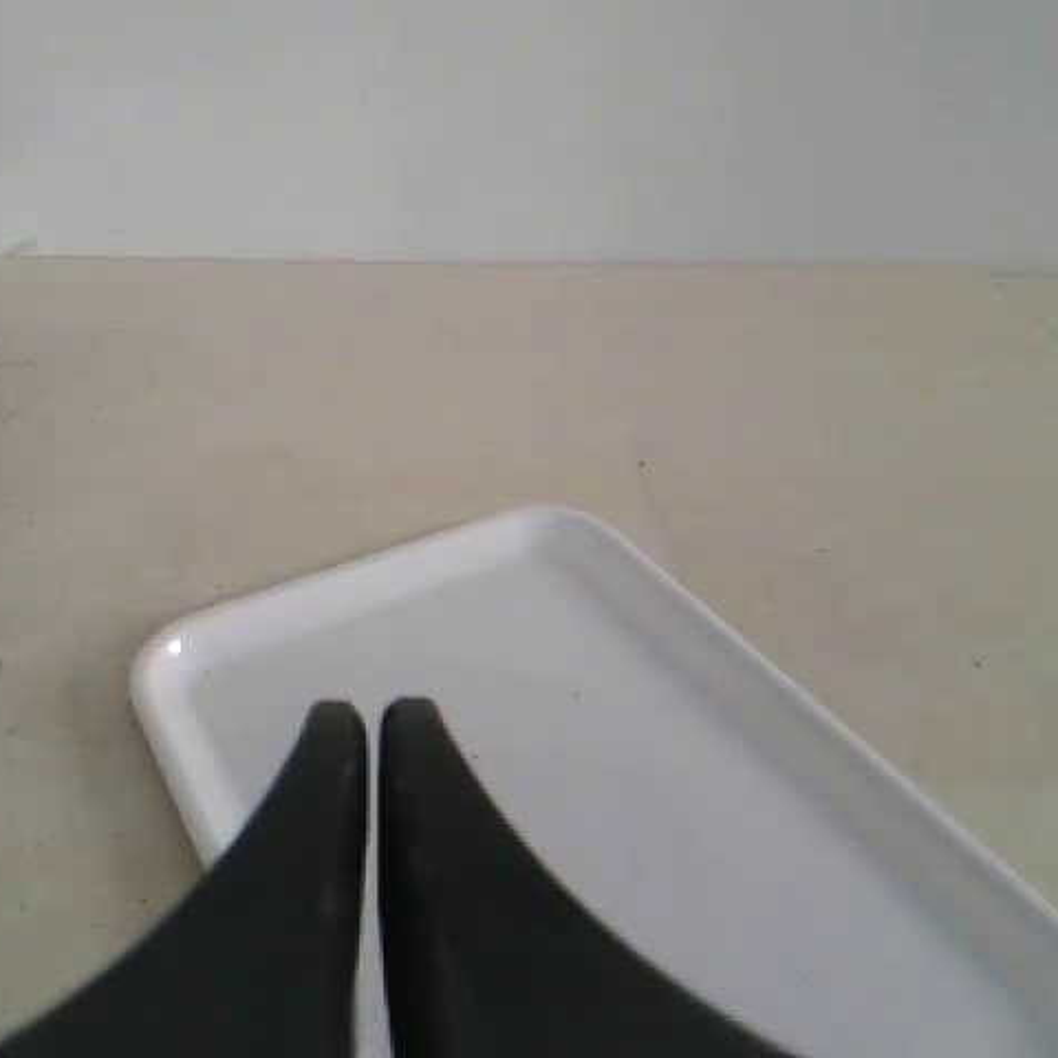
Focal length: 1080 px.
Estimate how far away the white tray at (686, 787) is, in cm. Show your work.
Real size ≈ 27.4 cm
Edge pixels: (184, 621), (1036, 895)
Apparent size = sqrt((1036 - 184)^2 + (895 - 621)^2) = 895 px
Depth = focal length * real size / apparent size = 1080 * 27.4 / 895 = 33.1 cm
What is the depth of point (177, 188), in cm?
63.9
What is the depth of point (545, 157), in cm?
62.4
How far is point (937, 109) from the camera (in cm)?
60.4
